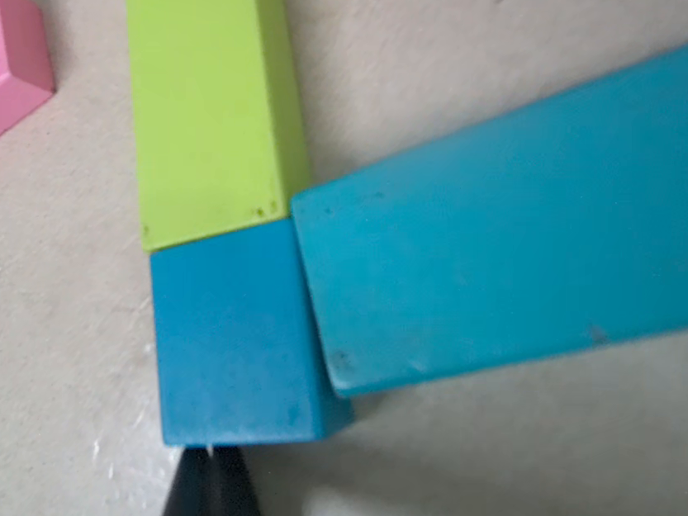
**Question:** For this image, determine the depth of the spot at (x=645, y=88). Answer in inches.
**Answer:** 3.0 inches

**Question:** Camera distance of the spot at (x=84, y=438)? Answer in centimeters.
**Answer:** 11.5 centimeters

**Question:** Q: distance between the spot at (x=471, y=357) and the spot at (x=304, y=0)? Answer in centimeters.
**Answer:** 7.0 centimeters

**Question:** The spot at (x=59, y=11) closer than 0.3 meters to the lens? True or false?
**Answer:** true

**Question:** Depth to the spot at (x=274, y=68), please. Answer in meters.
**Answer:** 0.096 meters

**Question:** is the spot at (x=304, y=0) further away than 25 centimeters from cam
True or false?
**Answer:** false

